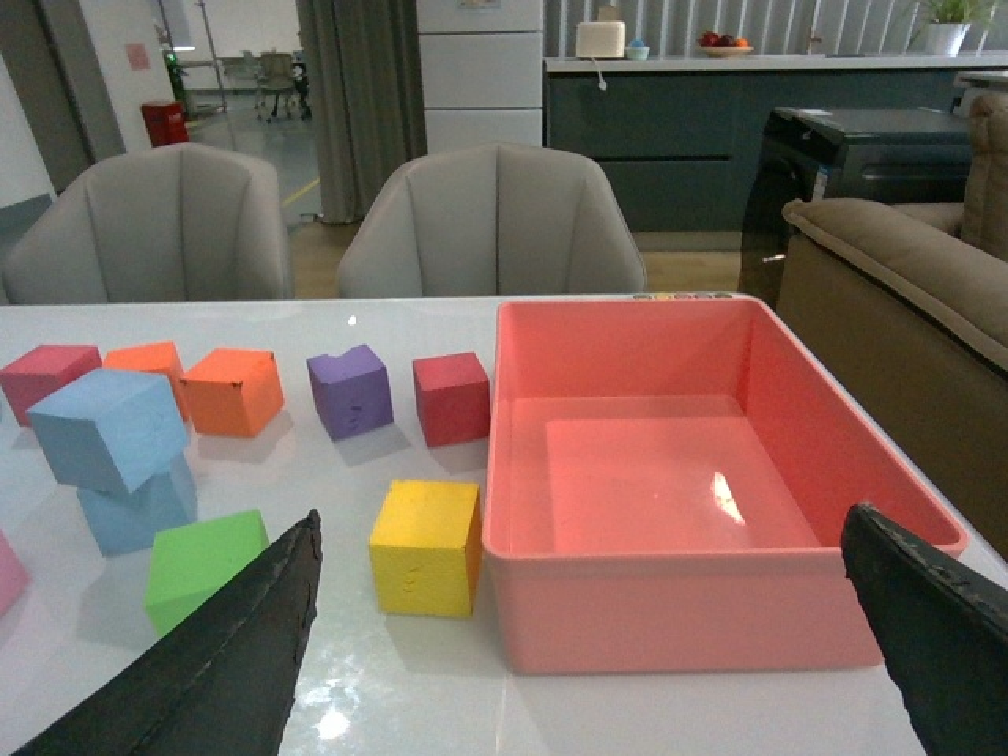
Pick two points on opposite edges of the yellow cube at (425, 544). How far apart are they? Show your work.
True size ≈ 8.6 cm
Opposite edges: (422, 615), (428, 481)
Size in pixels = √((428 − 422)² + (615 − 481)²) = 134 px
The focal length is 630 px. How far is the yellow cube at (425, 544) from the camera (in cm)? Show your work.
Distance from the camera = focal length × true size / size in pixels = 630 × 8.6 / 134 = 40.4 cm
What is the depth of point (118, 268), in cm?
108.9
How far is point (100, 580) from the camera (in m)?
0.442
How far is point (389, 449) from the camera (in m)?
0.572
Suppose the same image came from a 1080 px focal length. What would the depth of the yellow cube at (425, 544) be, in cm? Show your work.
Distance from the camera = focal length × true size / size in pixels = 1080 × 8.6 / 134 = 69.3 cm
